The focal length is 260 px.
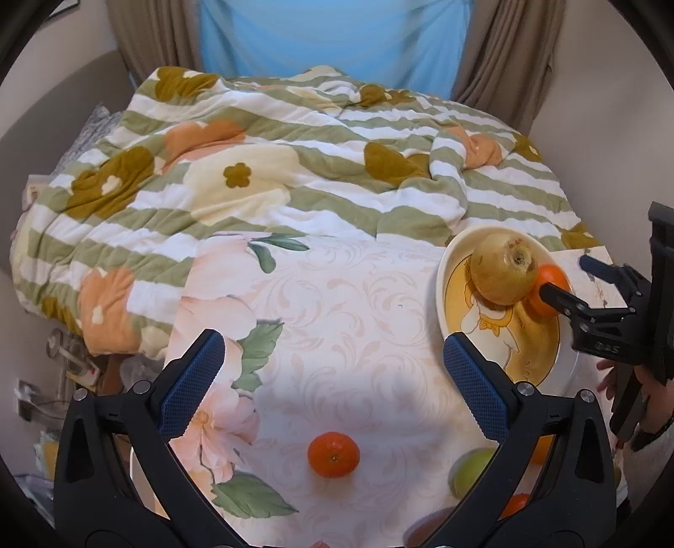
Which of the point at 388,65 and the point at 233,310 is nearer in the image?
the point at 233,310

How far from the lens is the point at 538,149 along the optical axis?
0.917 meters

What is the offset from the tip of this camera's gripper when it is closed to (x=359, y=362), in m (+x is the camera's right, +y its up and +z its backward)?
(0.020, -0.052, -0.071)

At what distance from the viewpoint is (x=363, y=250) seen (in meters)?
0.269

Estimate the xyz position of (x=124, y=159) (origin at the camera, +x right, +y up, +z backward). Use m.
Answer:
(-0.622, 0.291, -0.533)

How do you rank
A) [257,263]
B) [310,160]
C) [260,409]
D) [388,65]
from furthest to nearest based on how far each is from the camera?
[388,65] > [310,160] > [257,263] > [260,409]

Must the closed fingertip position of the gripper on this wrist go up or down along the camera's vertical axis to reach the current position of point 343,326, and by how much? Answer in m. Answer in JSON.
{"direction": "down", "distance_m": 0.025}

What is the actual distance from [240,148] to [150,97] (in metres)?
0.500

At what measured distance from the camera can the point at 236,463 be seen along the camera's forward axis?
146mm

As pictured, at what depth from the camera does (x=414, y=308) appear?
0.756ft

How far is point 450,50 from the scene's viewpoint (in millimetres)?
914

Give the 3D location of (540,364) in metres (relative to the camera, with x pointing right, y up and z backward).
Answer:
(0.215, -0.112, -0.190)

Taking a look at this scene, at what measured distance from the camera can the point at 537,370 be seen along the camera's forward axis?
0.187 metres

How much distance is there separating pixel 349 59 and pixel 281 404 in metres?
1.389

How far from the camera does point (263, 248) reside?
25.8cm

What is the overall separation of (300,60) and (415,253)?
1.261m

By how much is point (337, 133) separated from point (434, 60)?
0.932m

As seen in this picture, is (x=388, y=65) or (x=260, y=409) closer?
(x=260, y=409)

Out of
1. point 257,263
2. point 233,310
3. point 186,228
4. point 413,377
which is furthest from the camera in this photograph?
point 186,228

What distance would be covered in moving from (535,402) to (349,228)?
1.488 ft

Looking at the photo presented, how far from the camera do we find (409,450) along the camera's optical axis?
6.31 inches

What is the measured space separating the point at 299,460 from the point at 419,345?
14.1 cm

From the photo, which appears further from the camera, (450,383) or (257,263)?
(257,263)

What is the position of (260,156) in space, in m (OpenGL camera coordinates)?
(-0.174, 0.236, -0.555)

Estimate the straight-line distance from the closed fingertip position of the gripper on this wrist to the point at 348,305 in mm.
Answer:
100

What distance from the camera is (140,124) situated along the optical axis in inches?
23.47

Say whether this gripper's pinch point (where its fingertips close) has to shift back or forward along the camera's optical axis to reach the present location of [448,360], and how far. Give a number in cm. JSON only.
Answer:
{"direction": "back", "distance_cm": 2.7}
